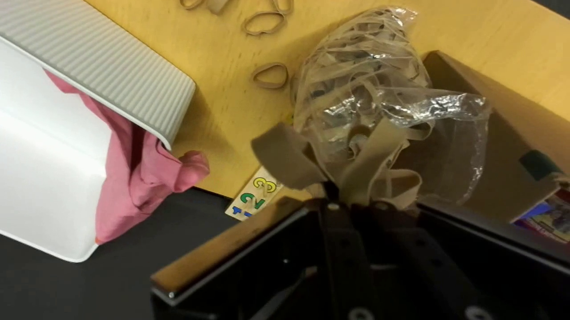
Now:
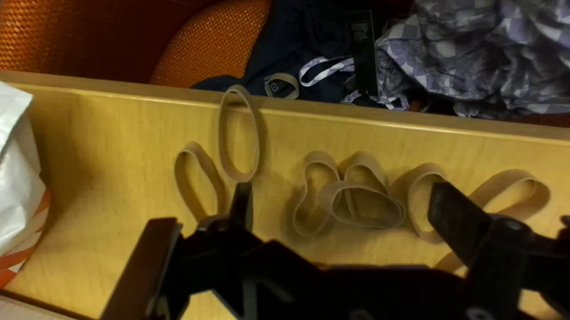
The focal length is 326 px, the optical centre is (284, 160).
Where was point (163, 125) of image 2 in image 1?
out of view
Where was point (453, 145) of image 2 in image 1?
out of view
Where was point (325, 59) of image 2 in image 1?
out of view
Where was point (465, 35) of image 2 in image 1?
out of view
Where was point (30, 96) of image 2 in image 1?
out of view
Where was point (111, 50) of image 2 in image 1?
out of view
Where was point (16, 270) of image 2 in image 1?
out of view
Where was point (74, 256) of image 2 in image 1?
out of view
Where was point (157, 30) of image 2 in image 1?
out of view
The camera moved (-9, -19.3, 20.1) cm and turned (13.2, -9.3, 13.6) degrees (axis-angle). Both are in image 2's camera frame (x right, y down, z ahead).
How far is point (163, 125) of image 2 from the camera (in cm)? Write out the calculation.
Match in image 1: out of view, so can't triangulate
Depth ≈ 19.1 cm
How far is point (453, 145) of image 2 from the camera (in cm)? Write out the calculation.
Match in image 1: out of view, so can't triangulate
Depth ≈ 18.4 cm
